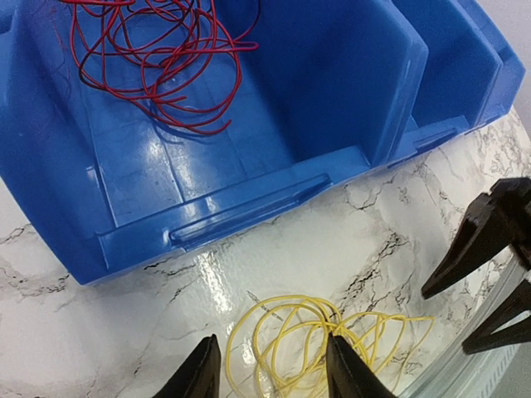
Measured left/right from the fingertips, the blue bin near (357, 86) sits 4.1 cm right.
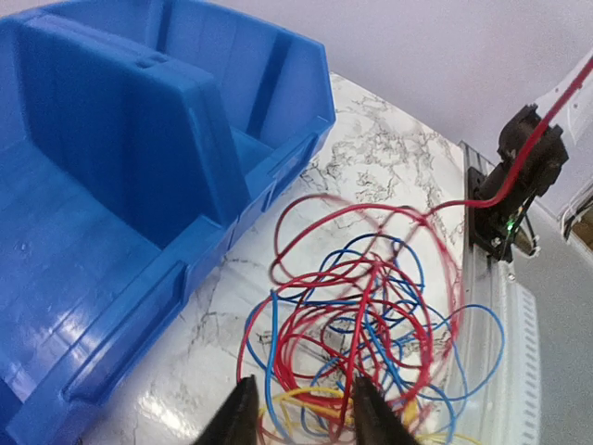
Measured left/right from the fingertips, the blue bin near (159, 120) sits 6.3 cm left.
